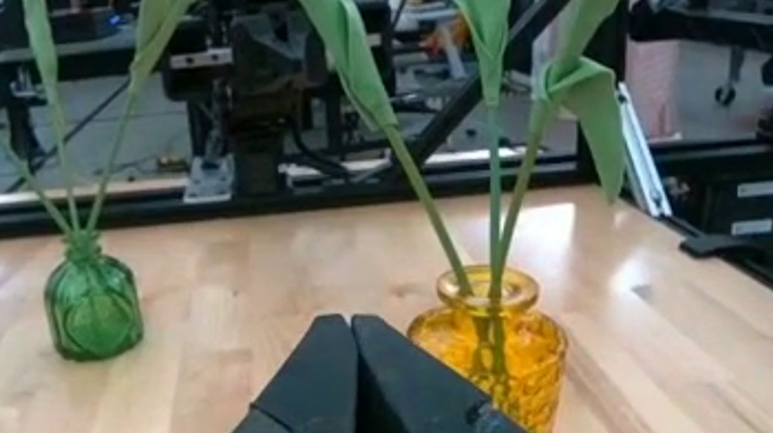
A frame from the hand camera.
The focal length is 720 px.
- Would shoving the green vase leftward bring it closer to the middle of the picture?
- no
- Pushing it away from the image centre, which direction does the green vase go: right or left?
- left
